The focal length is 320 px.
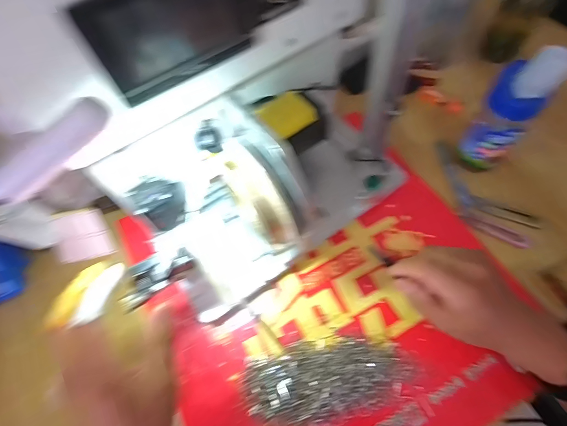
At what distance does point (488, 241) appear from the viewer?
43.5 cm

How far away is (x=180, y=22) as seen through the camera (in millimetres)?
271

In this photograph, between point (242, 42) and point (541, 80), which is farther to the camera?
point (541, 80)

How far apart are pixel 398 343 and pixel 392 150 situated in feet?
0.97

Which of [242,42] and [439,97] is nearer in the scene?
[242,42]

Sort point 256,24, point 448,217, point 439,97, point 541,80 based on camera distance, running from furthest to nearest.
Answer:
point 439,97
point 448,217
point 541,80
point 256,24

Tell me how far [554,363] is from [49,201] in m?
0.59

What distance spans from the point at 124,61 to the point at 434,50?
60.1cm

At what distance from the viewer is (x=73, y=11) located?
0.22 metres

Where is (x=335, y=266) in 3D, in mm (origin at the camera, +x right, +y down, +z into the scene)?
(71, 73, 435)

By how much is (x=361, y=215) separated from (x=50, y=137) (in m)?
0.37

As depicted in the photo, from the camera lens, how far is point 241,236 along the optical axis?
44.0 cm

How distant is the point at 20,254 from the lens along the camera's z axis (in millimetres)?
437

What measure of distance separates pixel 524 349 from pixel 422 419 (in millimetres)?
133

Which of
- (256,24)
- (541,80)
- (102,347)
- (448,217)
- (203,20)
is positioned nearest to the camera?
(102,347)

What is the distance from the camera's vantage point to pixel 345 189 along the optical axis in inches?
18.37

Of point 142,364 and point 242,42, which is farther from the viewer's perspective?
point 242,42

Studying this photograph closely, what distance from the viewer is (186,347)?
395 millimetres

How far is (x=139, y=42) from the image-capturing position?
26.1cm

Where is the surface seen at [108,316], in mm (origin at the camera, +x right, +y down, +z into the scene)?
(-133, 80, 250)

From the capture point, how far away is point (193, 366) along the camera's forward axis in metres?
0.39

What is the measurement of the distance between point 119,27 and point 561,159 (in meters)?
0.59

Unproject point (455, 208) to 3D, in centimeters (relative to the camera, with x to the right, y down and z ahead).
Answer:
(25.3, -0.6, 46.3)
